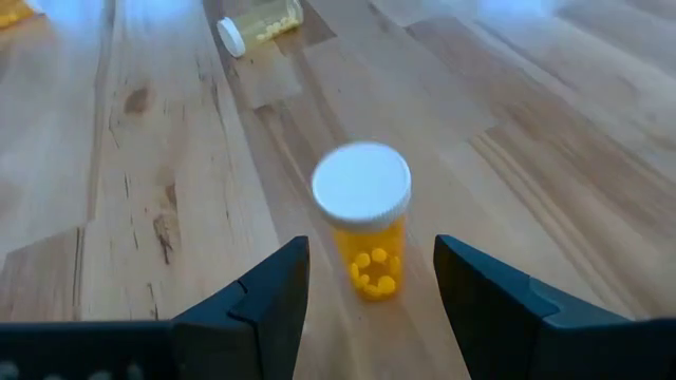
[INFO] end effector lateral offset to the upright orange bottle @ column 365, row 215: left 0.2 in
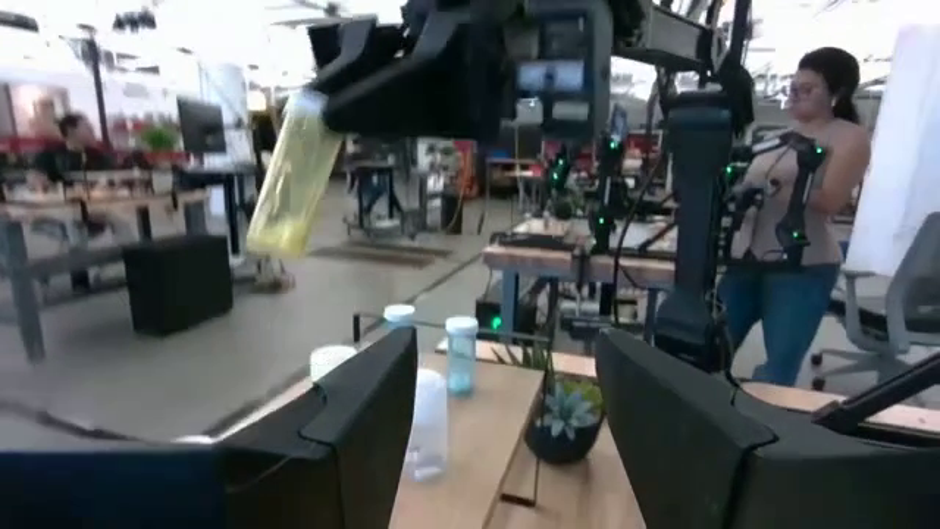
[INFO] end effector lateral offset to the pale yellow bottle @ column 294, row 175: left 3.2 in
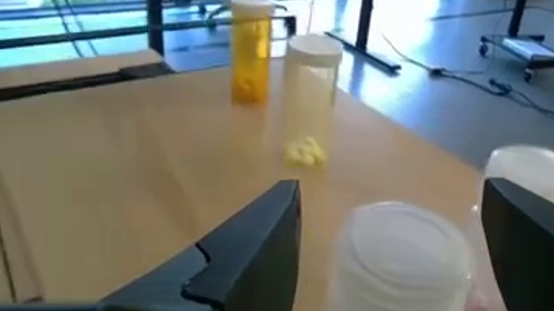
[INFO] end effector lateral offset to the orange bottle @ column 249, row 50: left 2.8 in
